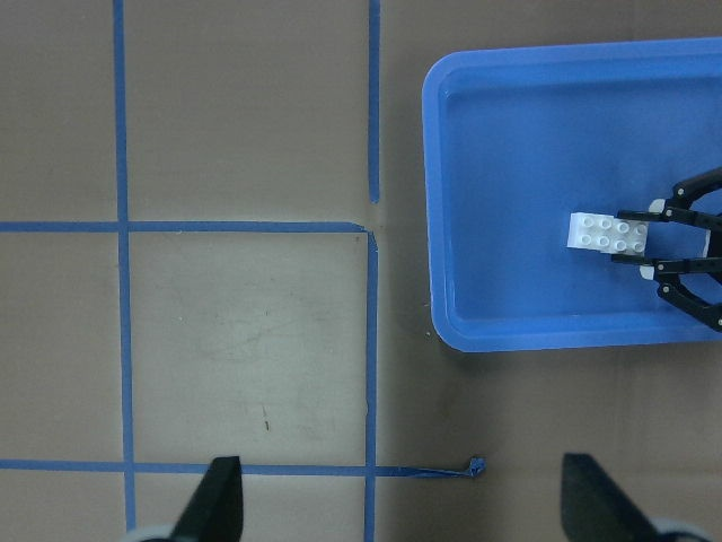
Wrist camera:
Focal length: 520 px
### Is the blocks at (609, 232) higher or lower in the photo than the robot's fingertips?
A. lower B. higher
B

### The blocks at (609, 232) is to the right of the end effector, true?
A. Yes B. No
A

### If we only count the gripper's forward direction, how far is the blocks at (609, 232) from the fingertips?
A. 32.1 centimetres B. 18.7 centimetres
A

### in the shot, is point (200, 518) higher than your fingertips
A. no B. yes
A

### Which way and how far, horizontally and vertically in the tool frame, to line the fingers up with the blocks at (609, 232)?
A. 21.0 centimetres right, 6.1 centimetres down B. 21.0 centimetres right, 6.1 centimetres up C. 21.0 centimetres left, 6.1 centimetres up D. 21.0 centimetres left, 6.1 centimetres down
B

